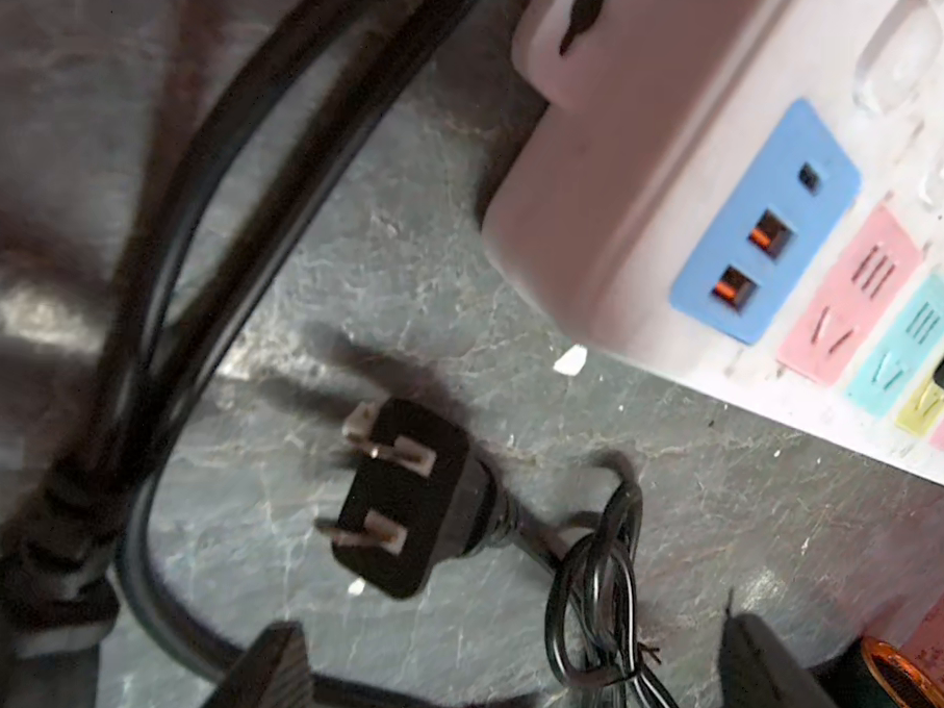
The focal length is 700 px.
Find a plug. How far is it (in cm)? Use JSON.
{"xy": [428, 506], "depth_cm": 11.6}
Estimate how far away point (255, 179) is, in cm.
9.4
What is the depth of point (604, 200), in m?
0.099
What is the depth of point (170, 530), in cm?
11.3
